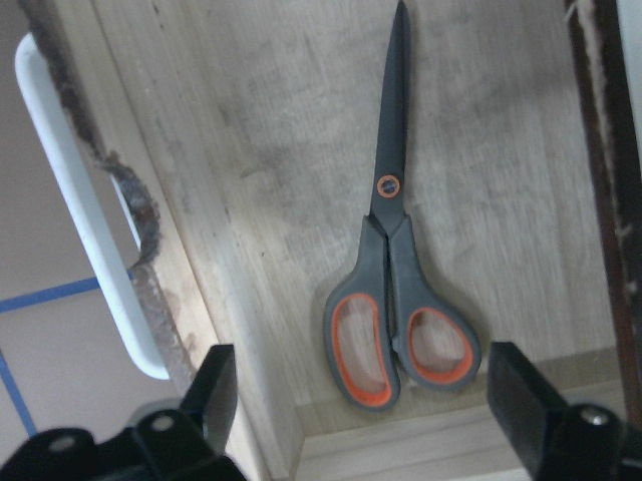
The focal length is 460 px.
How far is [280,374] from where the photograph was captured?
24.8cm

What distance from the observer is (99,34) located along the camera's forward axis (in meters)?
0.187

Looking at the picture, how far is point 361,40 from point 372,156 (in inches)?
2.13

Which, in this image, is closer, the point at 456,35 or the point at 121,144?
the point at 121,144

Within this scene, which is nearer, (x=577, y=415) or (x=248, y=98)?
(x=577, y=415)

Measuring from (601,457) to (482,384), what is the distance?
164 millimetres

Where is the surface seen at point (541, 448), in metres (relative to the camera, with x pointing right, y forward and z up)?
(0.050, 0.108, -0.049)

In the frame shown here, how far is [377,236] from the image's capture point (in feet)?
0.744

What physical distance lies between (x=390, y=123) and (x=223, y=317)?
0.120 m

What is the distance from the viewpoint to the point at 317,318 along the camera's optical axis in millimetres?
242

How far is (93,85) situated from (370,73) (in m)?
0.119

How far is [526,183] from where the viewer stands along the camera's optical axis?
22.0 centimetres

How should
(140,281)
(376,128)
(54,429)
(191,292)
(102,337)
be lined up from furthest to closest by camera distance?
(102,337)
(376,128)
(191,292)
(140,281)
(54,429)

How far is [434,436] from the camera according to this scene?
0.795 ft

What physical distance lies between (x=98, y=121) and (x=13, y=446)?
34.2cm

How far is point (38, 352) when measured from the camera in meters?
0.366

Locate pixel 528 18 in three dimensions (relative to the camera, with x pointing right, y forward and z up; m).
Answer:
(0.092, 0.209, 0.100)

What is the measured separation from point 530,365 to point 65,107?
0.585ft

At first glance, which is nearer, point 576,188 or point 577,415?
point 577,415

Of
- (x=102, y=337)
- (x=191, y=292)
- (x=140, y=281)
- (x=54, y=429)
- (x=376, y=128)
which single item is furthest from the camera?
(x=102, y=337)

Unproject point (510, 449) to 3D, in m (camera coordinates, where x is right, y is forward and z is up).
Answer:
(0.091, 0.227, -0.103)

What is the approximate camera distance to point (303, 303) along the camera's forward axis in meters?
0.241

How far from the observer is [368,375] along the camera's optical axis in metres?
0.245
